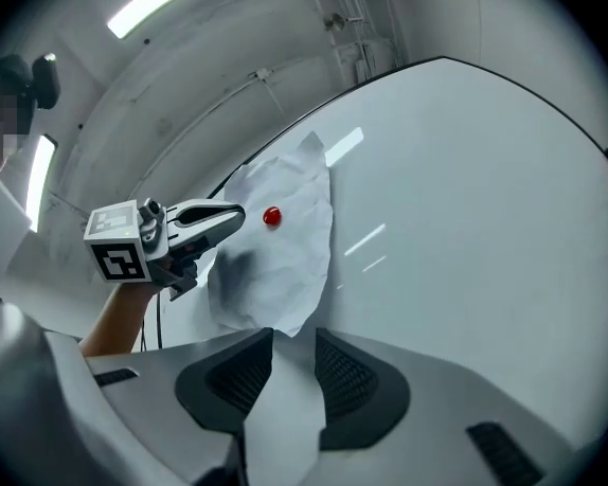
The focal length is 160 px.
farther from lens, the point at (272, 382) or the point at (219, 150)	the point at (219, 150)
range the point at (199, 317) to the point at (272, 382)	0.178 m
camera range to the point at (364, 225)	0.178 m
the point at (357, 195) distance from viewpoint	0.196 m
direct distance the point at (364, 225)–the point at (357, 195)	0.044 m
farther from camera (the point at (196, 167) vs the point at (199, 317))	the point at (196, 167)
